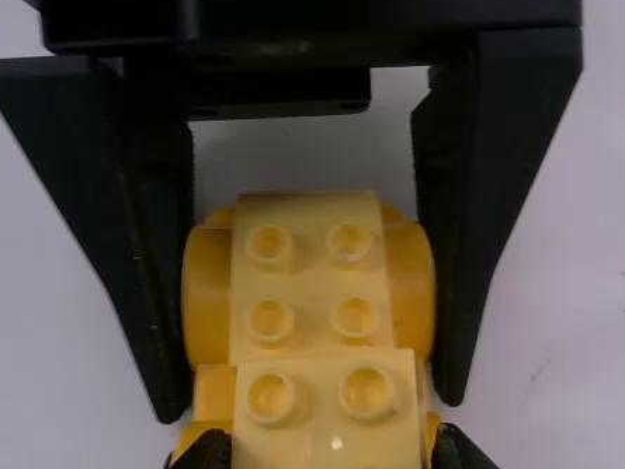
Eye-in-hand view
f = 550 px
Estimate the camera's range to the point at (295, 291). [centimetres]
10

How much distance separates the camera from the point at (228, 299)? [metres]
0.11

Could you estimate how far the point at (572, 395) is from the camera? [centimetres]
14

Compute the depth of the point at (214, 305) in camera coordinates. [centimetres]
11

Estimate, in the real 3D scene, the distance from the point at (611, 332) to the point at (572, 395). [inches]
1

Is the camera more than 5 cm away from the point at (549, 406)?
Yep.

